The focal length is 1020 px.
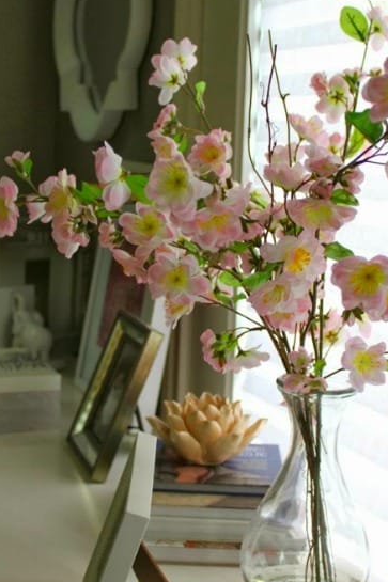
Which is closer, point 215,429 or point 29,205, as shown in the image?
point 29,205

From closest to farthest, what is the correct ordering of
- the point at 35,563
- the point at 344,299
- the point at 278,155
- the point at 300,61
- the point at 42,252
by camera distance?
the point at 344,299, the point at 278,155, the point at 35,563, the point at 300,61, the point at 42,252

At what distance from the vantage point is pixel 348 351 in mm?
867

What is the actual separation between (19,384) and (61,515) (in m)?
0.37

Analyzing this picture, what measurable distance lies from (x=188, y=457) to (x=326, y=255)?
0.46 metres

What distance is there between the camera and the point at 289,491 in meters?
1.01

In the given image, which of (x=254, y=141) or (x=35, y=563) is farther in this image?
(x=254, y=141)

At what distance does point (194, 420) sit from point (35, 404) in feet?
1.52

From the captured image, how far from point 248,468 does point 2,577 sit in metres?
0.32

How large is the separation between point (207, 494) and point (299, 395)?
27 centimetres

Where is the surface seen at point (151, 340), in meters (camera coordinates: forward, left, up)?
(1.43, 0.06, -0.07)

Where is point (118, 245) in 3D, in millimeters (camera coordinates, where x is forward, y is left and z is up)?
(949, 71, 43)

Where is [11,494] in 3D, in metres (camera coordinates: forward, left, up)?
(1.36, 0.25, -0.27)

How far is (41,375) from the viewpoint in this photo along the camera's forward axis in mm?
1648

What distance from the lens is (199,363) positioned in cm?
168

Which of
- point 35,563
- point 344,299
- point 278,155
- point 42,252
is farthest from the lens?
point 42,252

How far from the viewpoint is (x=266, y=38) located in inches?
59.1

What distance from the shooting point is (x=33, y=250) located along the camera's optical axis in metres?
2.07

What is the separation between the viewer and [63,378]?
197 centimetres

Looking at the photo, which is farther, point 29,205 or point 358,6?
point 358,6

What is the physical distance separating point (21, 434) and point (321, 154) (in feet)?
3.07

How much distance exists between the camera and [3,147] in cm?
240

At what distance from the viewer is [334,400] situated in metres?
0.96
